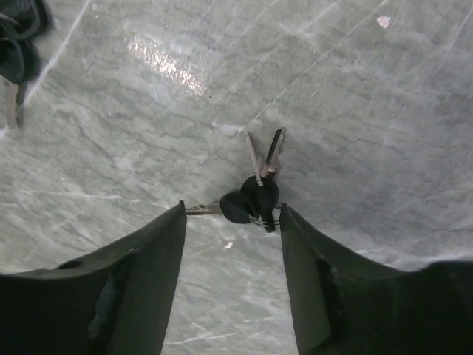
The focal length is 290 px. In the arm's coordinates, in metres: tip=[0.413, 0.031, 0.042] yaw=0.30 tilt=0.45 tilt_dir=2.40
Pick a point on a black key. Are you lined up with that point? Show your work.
Black key: at (28, 15)
Spot straight below the gripper: (241, 191)
Gap right in the image: about -0.111 m
Gap up in the image: about 0.091 m
Image right, in the arm's axes = (cos(yaw), sin(yaw)) = (cos(0.30), sin(0.30)) = (0.955, 0.296)
Image up, in the arm's axes = (-sin(yaw), cos(yaw)) = (-0.296, 0.955)
Move = gap right * image right + gap up * image up = -0.111 * (0.955, 0.296) + 0.091 * (-0.296, 0.955) = (-0.133, 0.054) m
Target = tip + move = (0.413, 0.031) + (-0.133, 0.054) = (0.280, 0.085) m
Distance to move = sqrt((-0.133)^2 + 0.054^2) = 0.144 m
Lined up (within 0.02 m)? 0.144 >= 0.02, so no
